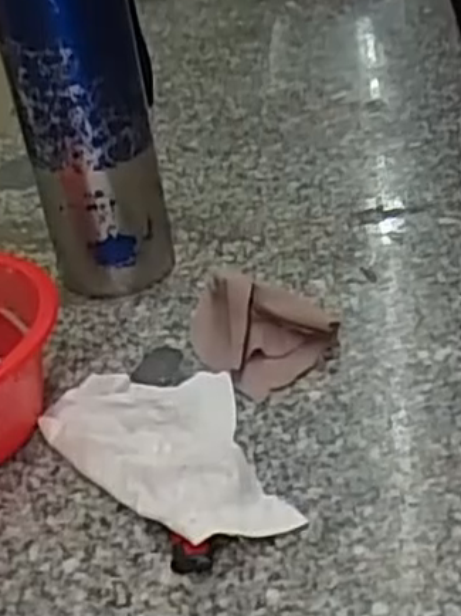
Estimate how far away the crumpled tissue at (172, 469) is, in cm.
50.3
